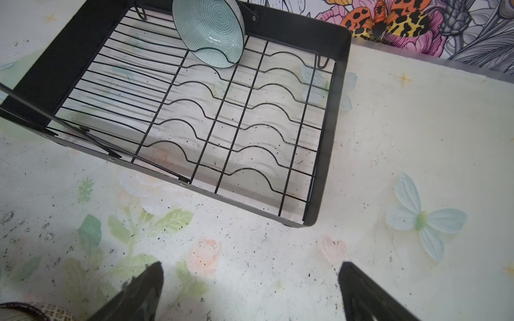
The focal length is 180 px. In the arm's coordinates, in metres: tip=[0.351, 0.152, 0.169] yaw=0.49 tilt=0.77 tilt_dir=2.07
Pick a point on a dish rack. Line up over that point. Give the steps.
Dish rack: at (231, 132)
Going straight down, the gripper lands at: (251, 247)
Offset right in the picture ≈ -0.029 m
Offset up in the picture ≈ 0.154 m
Picture right, in the arm's axes = (cos(yaw), sin(yaw)) = (cos(0.49), sin(0.49)) = (0.882, 0.471)
Picture up, in the arm's axes = (-sin(yaw), cos(yaw)) = (-0.471, 0.882)
Move = offset right × picture right + offset up × picture up = -0.029 × (0.882, 0.471) + 0.154 × (-0.471, 0.882) = (-0.098, 0.122) m
New position = tip + move = (0.351, 0.152) + (-0.098, 0.122) = (0.253, 0.274) m
Length of the move = √((-0.098)² + 0.122²) = 0.156 m
Lined up before the move (within 0.02 m)? 0.156 ≥ 0.02, so no
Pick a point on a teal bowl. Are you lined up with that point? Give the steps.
Teal bowl: at (209, 23)
Going straight down, the gripper lands at: (251, 247)
Offset right in the picture ≈ -0.064 m
Offset up in the picture ≈ 0.320 m
Picture right, in the arm's axes = (cos(yaw), sin(yaw)) = (cos(0.49), sin(0.49)) = (0.882, 0.471)
Picture up, in the arm's axes = (-sin(yaw), cos(yaw)) = (-0.471, 0.882)
Move = offset right × picture right + offset up × picture up = -0.064 × (0.882, 0.471) + 0.320 × (-0.471, 0.882) = (-0.207, 0.252) m
New position = tip + move = (0.351, 0.152) + (-0.207, 0.252) = (0.144, 0.404) m
Length of the move = √((-0.207)² + 0.252²) = 0.326 m
Lined up (within 0.02 m)? 0.326 ≥ 0.02, so no
